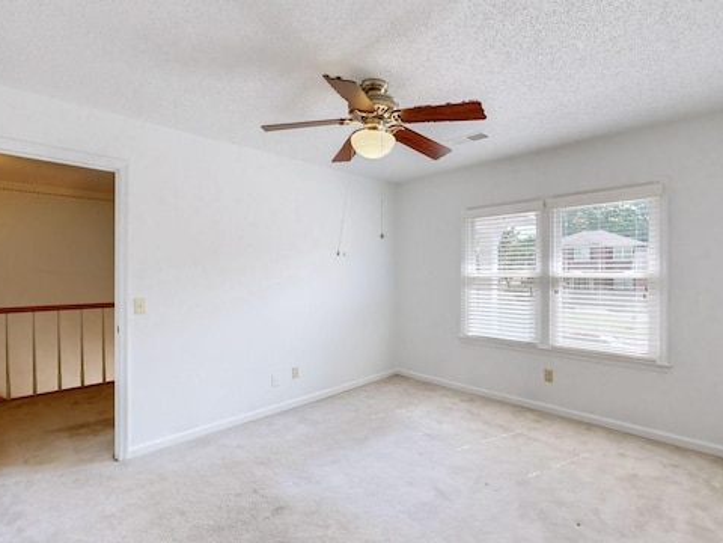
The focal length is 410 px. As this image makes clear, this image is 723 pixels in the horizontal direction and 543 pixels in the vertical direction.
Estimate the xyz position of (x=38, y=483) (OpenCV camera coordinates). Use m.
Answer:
(-2.05, 1.34, 2.60)

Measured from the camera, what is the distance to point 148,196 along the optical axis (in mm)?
3121

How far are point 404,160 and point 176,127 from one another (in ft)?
6.92

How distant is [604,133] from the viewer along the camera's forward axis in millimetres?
3386

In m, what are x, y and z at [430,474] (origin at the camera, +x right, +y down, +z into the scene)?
(0.46, 1.35, 2.71)

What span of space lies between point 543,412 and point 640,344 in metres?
1.06

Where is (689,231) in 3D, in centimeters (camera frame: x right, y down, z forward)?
(248, -30, 306)

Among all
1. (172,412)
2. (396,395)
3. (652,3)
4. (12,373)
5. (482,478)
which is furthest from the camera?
(12,373)

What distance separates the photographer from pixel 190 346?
3363mm

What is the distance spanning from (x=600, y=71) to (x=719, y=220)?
1.55m

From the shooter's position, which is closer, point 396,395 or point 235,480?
point 235,480

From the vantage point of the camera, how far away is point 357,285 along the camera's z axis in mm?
4778

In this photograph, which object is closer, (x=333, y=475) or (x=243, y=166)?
(x=333, y=475)

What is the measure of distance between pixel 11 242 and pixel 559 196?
21.1ft

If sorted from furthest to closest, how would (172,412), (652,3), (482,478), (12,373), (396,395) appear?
(12,373) > (396,395) > (172,412) > (482,478) > (652,3)

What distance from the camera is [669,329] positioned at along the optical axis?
10.3 ft

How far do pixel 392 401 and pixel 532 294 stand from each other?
176 centimetres

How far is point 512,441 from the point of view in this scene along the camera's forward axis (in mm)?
3209

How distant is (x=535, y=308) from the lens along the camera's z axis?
394cm

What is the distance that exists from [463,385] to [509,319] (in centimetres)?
94

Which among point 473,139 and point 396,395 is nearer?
point 473,139

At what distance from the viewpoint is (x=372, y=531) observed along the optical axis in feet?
7.01

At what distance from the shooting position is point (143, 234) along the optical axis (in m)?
3.09
